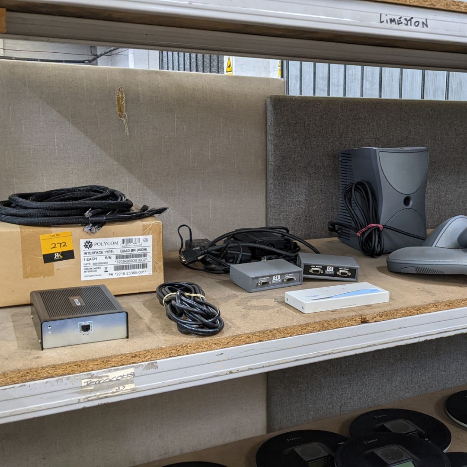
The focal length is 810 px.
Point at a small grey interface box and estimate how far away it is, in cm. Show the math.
Pixel: (78, 316)
Edge pixels: (32, 315), (126, 317)
Size in pixels = sqrt((126 - 32)^2 + (317 - 315)^2) = 94 px
Physical size: about 16.3 cm
Distance = focal length * physical size / size in pixels = 810 * 16.3 / 94 = 140.5 cm
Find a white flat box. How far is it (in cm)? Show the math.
Pixel: (336, 297)
Edge pixels: (285, 301), (388, 293)
Size in pixels = sqrt((388 - 285)^2 + (301 - 293)^2) = 103 px
Physical size: about 20.7 cm
Distance = focal length * physical size / size in pixels = 810 * 20.7 / 103 = 162.8 cm
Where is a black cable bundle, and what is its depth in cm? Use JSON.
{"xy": [69, 208], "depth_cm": 156.2}
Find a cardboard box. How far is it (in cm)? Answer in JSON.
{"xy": [68, 257], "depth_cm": 156.5}
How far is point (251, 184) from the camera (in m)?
2.183
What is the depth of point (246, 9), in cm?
137.4
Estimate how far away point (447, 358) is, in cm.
260.6
